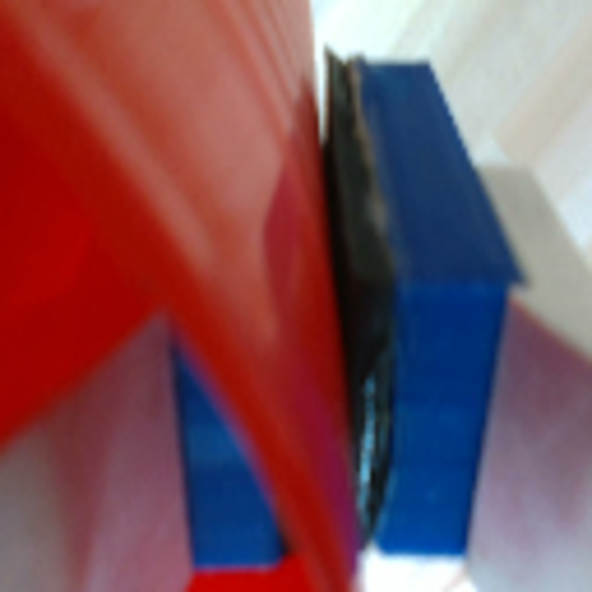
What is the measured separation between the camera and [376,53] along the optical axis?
0.253 m

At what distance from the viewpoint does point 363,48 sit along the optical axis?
251mm

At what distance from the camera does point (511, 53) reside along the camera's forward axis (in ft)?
0.836

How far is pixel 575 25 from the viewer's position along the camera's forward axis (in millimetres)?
252

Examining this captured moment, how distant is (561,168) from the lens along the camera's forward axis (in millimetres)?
287

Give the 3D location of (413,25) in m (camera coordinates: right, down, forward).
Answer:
(0.051, -0.087, 0.249)

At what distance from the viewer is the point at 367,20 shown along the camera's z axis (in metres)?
0.246

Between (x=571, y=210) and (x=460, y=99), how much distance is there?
0.273ft

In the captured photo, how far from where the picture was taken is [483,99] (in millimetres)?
265

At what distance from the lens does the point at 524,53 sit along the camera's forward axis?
0.255m

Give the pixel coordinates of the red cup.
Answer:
(164, 256)

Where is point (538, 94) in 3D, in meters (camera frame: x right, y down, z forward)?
(0.111, -0.069, 0.266)
